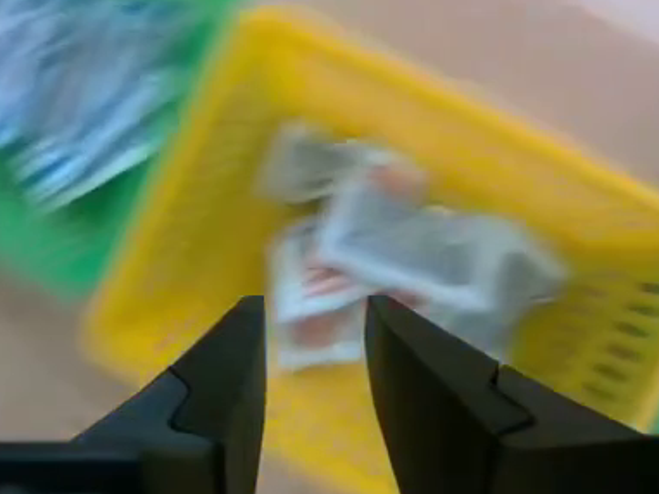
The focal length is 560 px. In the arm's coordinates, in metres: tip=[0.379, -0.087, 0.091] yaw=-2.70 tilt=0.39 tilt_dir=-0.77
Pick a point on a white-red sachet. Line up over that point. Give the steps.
White-red sachet: at (313, 311)
Where the gripper would land: (343, 289)
Gap right in the picture ~ -0.011 m
Gap up in the picture ~ -0.008 m
Picture right, in the arm's axes = (cos(yaw), sin(yaw)) = (cos(-2.70), sin(-2.70)) = (-0.904, -0.427)
Picture up, in the arm's axes = (-sin(yaw), cos(yaw)) = (0.427, -0.904)
Move = gap right * picture right + gap up * picture up = -0.011 * (-0.904, -0.427) + (-0.008) * (0.427, -0.904) = (0.007, 0.012) m
Target = tip + move = (0.379, -0.087) + (0.007, 0.012) = (0.386, -0.075) m
Length of the move = sqrt(0.007**2 + 0.012**2) = 0.014 m
Lined up to begin with (within 0.02 m)? 0.014 < 0.02, so yes
